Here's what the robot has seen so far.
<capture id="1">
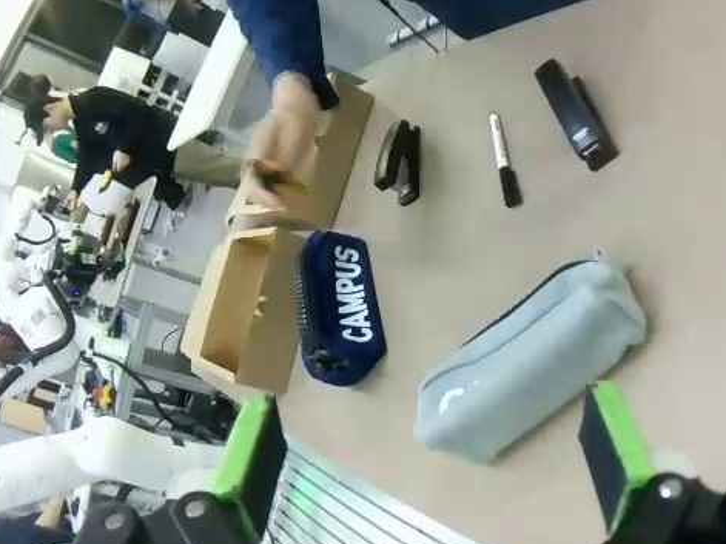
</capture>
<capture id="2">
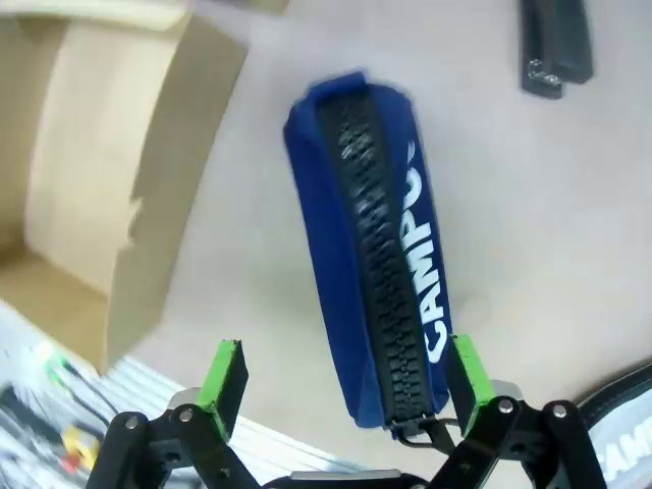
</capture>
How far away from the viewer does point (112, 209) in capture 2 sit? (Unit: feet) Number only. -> 0.9
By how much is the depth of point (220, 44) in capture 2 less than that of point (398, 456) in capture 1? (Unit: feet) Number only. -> 1.3
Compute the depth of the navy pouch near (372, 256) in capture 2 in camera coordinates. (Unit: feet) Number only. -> 0.5
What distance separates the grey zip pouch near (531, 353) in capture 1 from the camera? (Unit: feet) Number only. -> 1.3
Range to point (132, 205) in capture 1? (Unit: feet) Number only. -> 7.9
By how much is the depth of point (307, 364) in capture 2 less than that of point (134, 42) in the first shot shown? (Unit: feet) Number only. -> 16.3
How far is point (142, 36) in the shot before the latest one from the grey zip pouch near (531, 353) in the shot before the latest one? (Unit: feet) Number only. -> 19.9
